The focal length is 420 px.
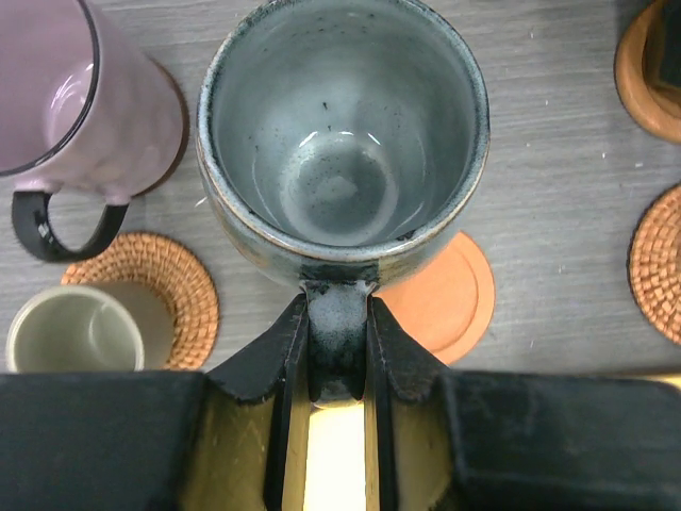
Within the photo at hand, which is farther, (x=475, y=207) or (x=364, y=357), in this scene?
(x=475, y=207)

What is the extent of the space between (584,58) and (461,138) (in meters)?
0.184

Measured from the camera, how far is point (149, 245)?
0.809 feet

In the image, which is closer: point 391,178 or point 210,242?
point 391,178

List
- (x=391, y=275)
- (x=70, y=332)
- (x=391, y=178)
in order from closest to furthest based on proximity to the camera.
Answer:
(x=391, y=275)
(x=391, y=178)
(x=70, y=332)

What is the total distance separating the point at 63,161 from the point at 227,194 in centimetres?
10.2

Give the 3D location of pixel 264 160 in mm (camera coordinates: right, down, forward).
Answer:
(-26, -33, 141)

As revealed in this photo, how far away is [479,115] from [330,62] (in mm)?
51

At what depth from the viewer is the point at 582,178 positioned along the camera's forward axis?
0.246 metres

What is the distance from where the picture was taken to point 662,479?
3.0 cm

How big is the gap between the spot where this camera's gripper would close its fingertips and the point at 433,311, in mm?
111

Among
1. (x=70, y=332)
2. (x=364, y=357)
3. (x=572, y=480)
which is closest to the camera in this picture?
(x=572, y=480)

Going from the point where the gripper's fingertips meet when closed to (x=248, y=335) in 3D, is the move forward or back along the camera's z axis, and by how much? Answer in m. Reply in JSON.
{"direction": "forward", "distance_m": 0.104}

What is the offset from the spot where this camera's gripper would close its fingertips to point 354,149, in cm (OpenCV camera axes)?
(0.7, -5.6, 0.3)

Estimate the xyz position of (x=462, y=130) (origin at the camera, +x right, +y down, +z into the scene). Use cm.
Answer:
(3.5, -3.6, 12.0)

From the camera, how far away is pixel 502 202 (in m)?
0.247

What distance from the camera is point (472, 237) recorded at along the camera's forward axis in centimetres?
24.8

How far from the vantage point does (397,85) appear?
135 mm

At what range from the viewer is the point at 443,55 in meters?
0.118

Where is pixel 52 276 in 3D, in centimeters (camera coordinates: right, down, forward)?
(-17.8, 1.2, 25.5)

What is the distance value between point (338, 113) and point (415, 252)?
64mm

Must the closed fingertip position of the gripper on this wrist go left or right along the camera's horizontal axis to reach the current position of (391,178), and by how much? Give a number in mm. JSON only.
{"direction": "right", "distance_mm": 20}

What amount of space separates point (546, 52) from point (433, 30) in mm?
171

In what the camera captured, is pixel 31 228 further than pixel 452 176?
Yes

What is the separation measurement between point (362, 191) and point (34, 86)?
20.3 cm

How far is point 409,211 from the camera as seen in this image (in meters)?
0.145

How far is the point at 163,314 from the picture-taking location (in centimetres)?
23.0
